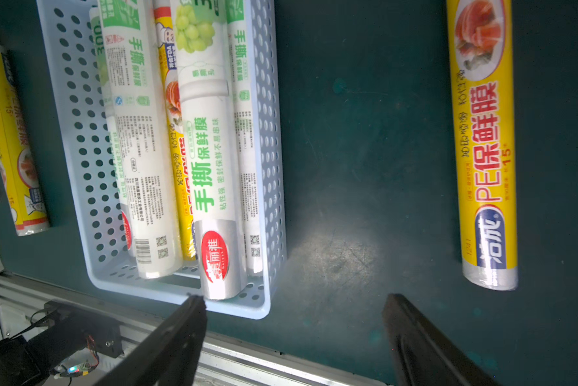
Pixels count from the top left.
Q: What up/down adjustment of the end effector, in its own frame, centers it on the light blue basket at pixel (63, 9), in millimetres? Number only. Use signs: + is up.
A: 143
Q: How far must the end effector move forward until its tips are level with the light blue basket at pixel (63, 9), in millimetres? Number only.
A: 244
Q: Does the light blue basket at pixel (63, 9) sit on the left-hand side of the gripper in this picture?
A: yes
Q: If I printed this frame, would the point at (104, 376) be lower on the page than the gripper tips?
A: yes
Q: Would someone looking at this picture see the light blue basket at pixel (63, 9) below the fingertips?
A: no
